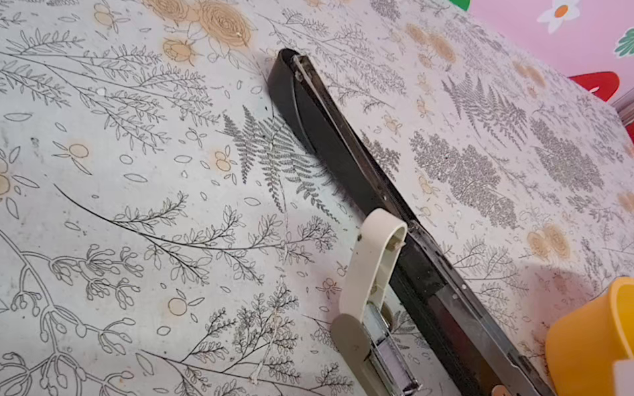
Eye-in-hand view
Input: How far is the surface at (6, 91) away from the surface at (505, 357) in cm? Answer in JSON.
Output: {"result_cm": 30.7}
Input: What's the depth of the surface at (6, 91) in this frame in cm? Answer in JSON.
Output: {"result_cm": 22.8}
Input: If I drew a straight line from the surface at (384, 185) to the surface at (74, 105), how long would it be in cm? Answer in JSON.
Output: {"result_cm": 18.7}
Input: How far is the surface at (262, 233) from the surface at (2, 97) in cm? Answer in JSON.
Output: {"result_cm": 14.3}
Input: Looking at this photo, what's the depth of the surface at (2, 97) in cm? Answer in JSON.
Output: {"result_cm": 22.5}
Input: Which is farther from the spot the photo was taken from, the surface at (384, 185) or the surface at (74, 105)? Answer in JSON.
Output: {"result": "surface at (384, 185)"}
